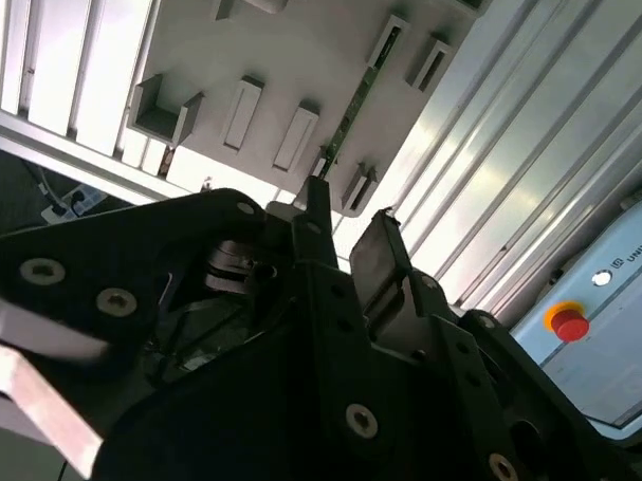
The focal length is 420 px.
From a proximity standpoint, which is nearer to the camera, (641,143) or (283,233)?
(283,233)

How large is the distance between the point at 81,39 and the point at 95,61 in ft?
0.055

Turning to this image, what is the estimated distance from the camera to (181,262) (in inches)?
3.64

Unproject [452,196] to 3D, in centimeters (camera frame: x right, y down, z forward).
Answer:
(11.8, -4.0, 37.6)

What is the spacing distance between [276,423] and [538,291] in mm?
427

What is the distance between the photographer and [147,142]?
0.355 metres

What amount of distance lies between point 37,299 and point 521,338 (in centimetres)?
42.8

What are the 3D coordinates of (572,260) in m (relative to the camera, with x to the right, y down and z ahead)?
(0.233, 0.019, 0.386)

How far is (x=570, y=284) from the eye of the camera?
37.5 cm

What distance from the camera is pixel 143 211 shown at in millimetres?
90

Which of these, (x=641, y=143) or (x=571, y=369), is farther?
(x=571, y=369)

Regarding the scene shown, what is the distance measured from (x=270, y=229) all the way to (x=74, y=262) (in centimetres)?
5.1

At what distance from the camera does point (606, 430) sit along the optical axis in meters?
0.494

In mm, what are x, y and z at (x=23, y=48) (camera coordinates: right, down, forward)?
(-227, -147, 315)

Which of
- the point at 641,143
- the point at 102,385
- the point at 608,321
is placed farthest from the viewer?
the point at 608,321

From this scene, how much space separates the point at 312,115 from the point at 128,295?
27.3cm

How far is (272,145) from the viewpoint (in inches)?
13.53

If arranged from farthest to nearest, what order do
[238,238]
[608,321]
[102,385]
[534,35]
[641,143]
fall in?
[608,321] → [641,143] → [534,35] → [238,238] → [102,385]

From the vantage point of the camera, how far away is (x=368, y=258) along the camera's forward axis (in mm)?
146

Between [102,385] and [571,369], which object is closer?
[102,385]

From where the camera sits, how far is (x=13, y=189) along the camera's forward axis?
4.213 feet

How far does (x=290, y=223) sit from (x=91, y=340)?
6.5 cm

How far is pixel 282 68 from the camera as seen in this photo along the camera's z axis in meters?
0.313
